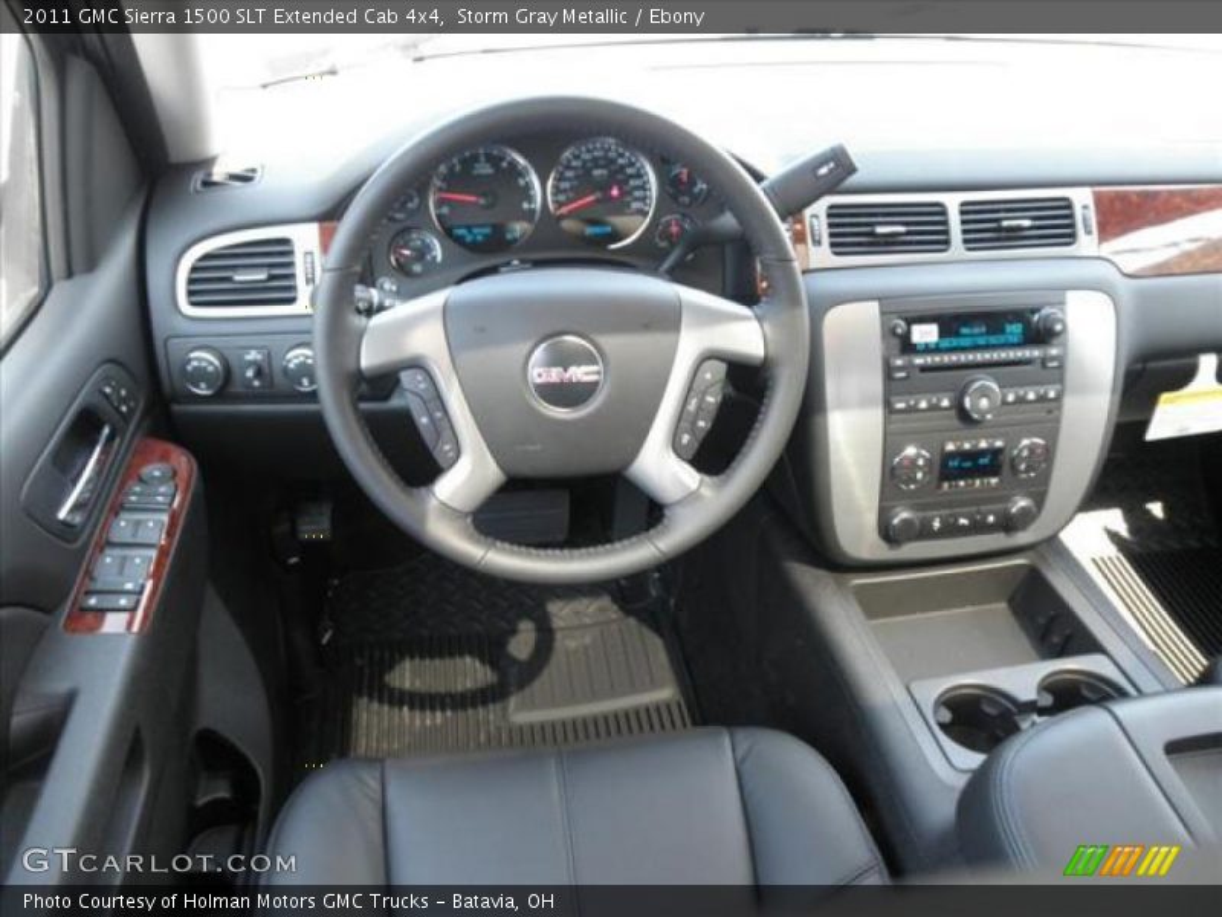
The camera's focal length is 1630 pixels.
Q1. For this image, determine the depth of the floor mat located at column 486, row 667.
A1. approx. 1.96 metres

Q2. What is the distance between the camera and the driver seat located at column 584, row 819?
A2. approx. 1.35 metres

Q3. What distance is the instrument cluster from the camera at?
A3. approx. 1.50 metres

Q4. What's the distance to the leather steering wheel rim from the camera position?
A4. approx. 1.40 metres

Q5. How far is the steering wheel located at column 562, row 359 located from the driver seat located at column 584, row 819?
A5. approx. 0.39 metres

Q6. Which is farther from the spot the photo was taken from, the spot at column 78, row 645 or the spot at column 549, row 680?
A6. the spot at column 549, row 680

